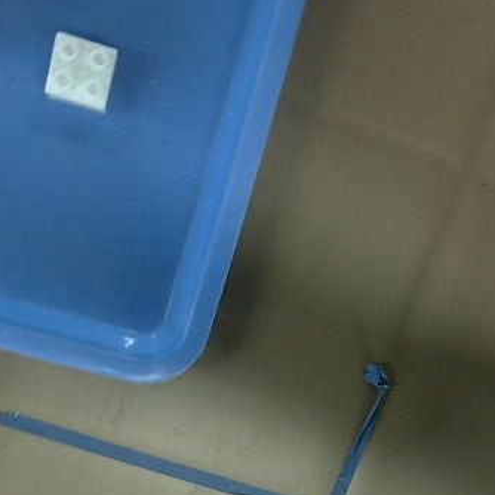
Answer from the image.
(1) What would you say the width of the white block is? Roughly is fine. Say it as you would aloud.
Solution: three centimetres
